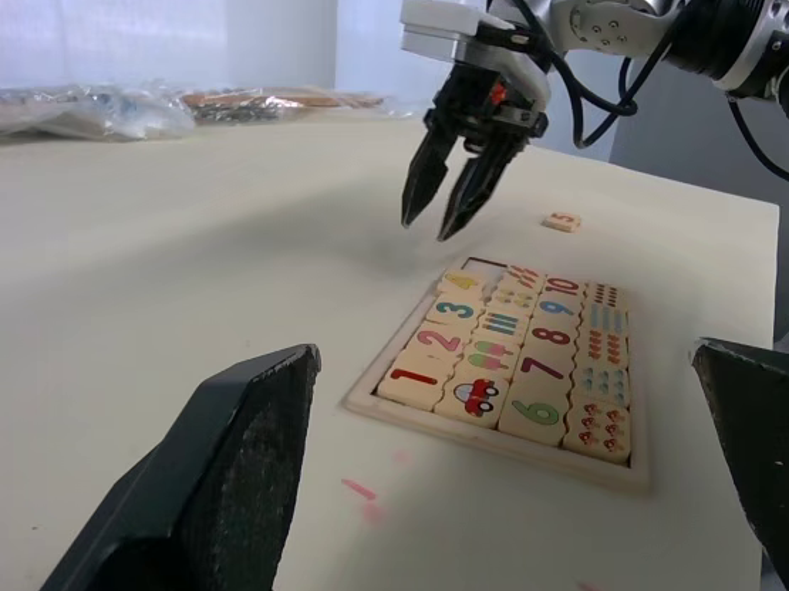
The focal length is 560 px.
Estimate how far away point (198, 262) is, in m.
0.36
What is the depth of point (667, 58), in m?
0.36
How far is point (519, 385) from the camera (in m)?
0.28
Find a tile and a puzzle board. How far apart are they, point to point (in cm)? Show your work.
Tile: pixel (475, 391), depth ≈ 27.2 cm
Puzzle board: pixel (509, 362), depth ≈ 29.8 cm
Gap across the image ≈ 2.2 cm
Depth gap = 29.8 - 27.2 = 2.6 cm
Straight-line distance = √(gap across the image² + depth gap²) = √(2.2² + 2.6²) = 3.4 cm
